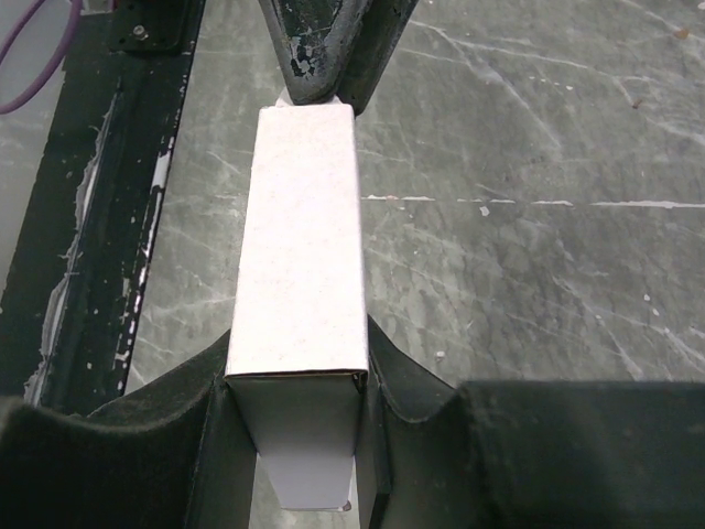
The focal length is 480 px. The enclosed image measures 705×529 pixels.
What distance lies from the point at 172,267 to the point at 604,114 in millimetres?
356

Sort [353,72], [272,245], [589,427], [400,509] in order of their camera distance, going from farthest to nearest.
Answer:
[353,72], [272,245], [400,509], [589,427]

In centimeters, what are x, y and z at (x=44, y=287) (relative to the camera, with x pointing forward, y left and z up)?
(36.4, 24.4, -1.8)

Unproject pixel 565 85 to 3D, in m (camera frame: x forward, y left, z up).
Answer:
(0.388, -0.170, 0.143)

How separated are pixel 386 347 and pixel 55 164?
1.331 feet

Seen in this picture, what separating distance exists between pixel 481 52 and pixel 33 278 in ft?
1.347

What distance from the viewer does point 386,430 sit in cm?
7.9

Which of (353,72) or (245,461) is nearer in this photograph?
(245,461)

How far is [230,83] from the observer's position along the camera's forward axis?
0.415 m

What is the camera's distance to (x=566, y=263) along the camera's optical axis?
1.129ft

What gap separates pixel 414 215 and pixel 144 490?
0.323 m

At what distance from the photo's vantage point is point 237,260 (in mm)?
363

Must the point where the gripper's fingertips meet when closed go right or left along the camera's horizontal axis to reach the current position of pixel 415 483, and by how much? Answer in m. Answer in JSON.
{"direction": "right", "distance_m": 0.021}

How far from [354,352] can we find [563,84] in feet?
1.254

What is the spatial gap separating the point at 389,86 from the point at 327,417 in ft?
1.160

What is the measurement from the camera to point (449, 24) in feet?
1.364

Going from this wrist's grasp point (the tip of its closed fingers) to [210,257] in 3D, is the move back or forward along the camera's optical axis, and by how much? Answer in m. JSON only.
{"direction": "forward", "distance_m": 0.217}

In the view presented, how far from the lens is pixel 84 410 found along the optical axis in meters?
0.336

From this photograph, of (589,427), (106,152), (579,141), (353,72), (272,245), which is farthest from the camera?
(106,152)

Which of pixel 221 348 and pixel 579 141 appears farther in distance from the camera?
pixel 579 141

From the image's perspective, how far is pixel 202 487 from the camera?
0.263 feet

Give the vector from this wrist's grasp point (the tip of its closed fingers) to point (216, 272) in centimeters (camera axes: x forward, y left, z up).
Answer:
(21.3, 9.1, 1.2)

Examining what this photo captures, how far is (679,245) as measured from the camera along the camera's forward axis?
0.343 metres

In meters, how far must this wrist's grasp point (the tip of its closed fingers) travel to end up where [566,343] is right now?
0.241

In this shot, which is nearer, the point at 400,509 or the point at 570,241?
the point at 400,509

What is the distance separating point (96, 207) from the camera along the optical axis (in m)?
0.383

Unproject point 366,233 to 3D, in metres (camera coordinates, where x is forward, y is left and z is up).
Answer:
(0.362, -0.010, 0.024)
